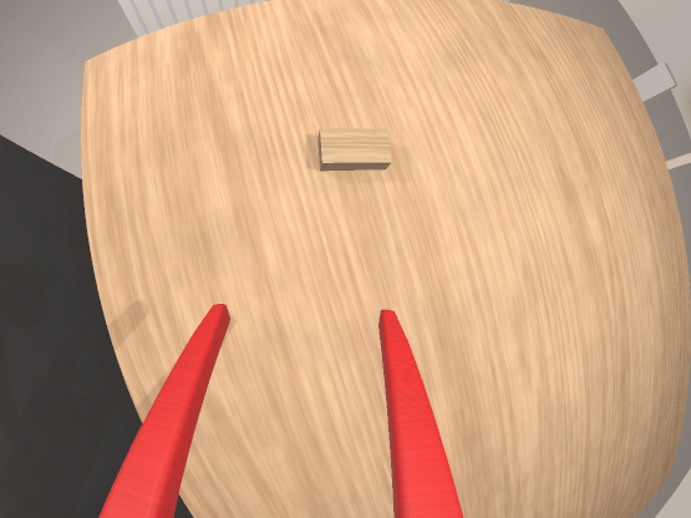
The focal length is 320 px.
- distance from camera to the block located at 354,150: 0.276 m
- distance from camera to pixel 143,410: 0.247 m
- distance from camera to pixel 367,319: 0.291 m
